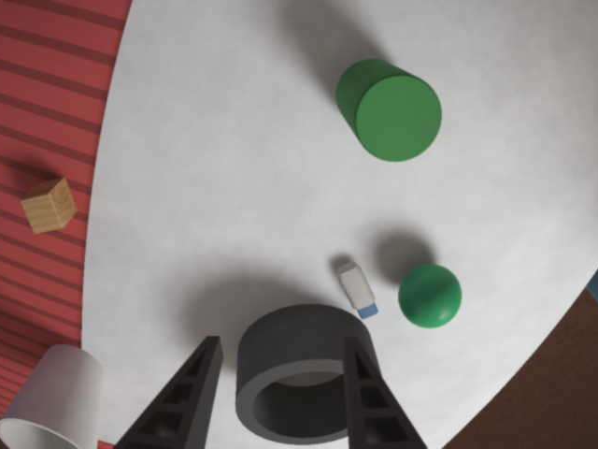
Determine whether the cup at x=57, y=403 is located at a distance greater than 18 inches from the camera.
no
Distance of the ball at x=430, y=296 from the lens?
8.7 inches
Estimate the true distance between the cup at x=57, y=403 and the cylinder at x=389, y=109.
10.2 inches
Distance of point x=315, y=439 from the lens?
10.3 inches
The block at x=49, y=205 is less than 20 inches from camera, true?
yes
